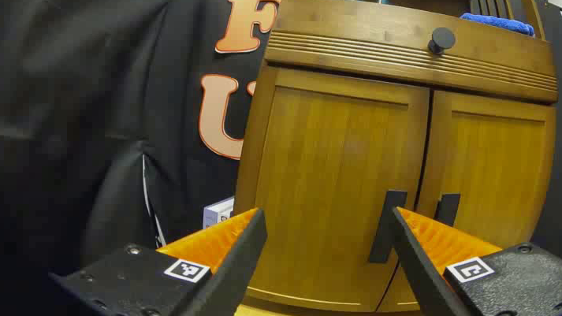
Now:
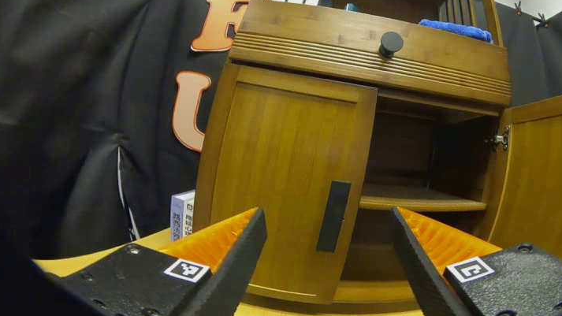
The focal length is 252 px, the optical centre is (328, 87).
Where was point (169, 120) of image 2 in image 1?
[196, 126]
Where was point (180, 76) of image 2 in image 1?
[205, 80]
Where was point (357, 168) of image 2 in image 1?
[411, 174]
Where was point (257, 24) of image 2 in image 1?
[293, 21]
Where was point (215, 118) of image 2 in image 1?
[254, 125]
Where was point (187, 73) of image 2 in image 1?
[212, 76]
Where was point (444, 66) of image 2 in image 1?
[493, 62]
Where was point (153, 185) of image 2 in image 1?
[180, 193]
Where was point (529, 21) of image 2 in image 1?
[556, 12]
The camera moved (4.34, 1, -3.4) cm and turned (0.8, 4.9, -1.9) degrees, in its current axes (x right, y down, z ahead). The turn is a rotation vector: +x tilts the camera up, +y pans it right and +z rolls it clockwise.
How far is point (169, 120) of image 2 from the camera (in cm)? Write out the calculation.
Match in image 1: (196, 126)
Lens distortion: too large to triangulate
Depth by eye ≈ 81.9 cm
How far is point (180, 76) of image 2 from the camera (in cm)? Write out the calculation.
Match in image 1: (205, 80)
Lens distortion: too large to triangulate
Depth by eye ≈ 85.1 cm
